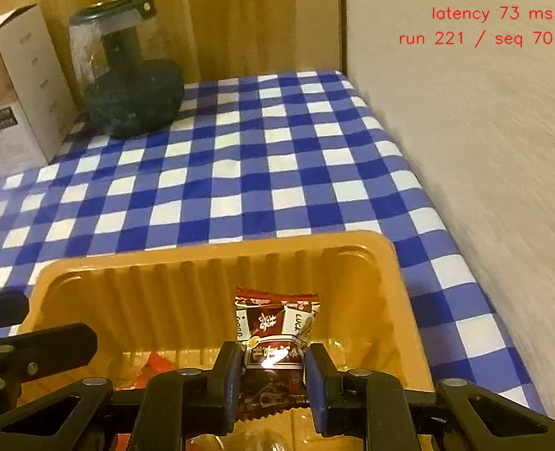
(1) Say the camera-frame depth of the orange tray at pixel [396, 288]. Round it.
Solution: Roughly 21 cm
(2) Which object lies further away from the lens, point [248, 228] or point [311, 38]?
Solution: Point [311, 38]
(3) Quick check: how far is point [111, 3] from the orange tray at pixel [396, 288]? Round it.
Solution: Roughly 41 cm
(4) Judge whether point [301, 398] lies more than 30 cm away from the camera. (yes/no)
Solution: No
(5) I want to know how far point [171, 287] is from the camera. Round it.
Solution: Roughly 25 cm
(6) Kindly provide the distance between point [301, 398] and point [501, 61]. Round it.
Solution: Roughly 22 cm
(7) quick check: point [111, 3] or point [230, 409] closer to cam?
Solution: Point [230, 409]
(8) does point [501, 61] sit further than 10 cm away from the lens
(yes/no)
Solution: Yes
